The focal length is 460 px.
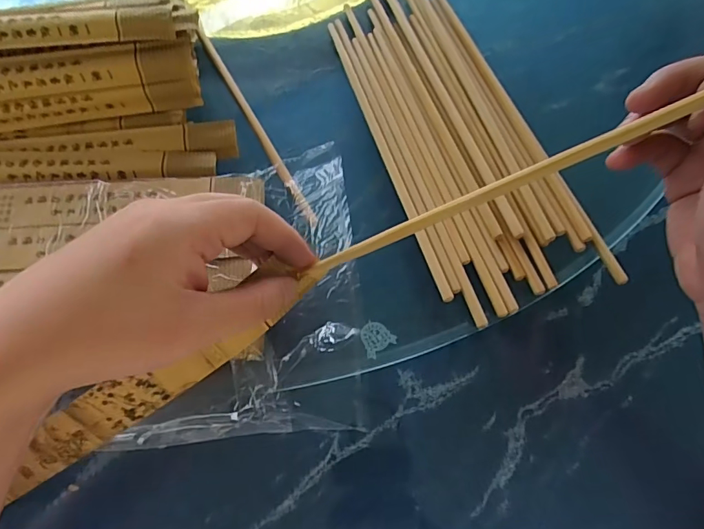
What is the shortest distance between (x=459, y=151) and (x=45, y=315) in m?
0.277

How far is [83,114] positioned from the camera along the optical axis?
33.5 centimetres

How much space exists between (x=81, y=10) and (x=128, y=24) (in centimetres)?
3.3

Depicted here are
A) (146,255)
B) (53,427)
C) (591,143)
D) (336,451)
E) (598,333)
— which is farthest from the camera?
(598,333)

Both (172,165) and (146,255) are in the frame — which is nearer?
(146,255)

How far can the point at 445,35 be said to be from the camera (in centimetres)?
39.1

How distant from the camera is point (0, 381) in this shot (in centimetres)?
17.4

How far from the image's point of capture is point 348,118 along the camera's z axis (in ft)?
1.225

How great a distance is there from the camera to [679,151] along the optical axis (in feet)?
0.825

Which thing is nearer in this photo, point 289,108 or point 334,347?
point 334,347

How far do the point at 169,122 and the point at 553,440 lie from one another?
35.0cm

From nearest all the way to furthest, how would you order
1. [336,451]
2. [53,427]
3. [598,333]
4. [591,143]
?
[591,143] < [53,427] < [336,451] < [598,333]

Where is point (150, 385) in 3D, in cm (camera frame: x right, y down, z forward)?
(-10.9, 6.5, 25.1)

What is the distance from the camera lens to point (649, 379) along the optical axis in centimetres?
32.5

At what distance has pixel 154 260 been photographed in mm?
193

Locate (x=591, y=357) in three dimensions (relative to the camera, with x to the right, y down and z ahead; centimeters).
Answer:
(17.1, 6.6, 33.1)

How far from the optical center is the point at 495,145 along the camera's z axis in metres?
0.343

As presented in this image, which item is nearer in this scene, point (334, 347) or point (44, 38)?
point (334, 347)

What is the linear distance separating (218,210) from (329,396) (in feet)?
0.424

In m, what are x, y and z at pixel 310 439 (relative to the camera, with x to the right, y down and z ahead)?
(-0.028, 0.115, 0.306)

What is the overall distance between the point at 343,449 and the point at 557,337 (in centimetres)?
17.2

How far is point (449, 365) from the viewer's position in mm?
327

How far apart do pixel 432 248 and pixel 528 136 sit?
11.9 centimetres
